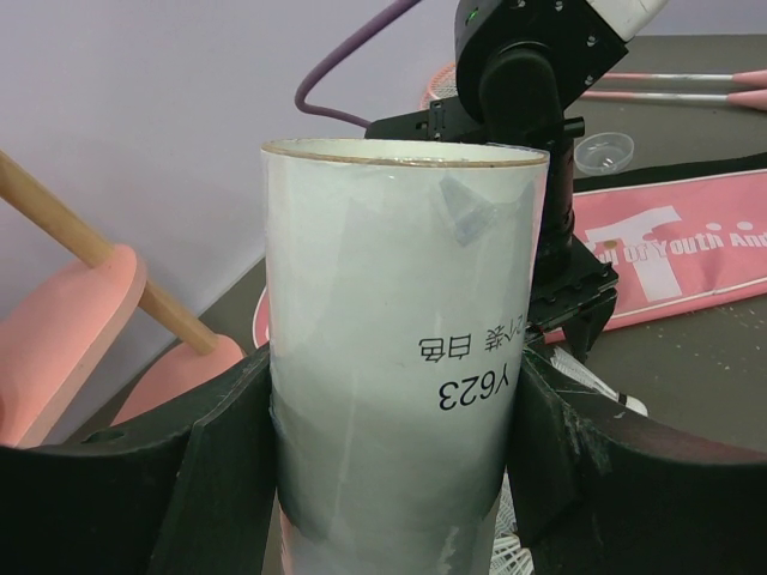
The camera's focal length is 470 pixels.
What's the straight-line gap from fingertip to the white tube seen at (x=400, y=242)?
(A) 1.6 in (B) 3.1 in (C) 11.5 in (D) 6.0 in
B
